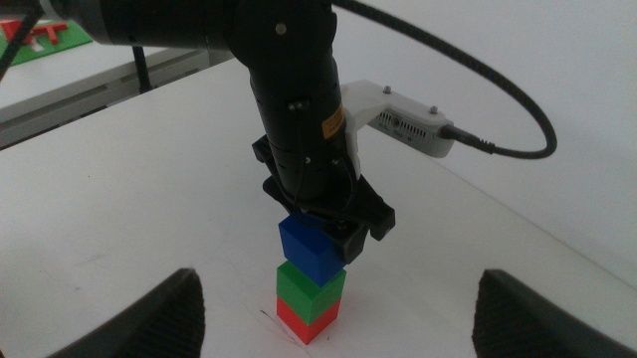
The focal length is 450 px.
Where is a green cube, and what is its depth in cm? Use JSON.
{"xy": [309, 298], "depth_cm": 41.2}
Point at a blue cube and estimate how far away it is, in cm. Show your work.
Position in the image: (311, 253)
Endpoints: (290, 215), (327, 282)
Size in the image = √((327 − 290)² + (282 − 215)²) = 77 px
Physical size ≈ 6.8 cm
Distance = focal length × physical size ÷ size in the image = 450 × 6.8 ÷ 77 = 39.7 cm
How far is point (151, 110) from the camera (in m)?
0.753
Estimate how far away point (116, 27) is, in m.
0.212
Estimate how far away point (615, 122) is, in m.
0.513
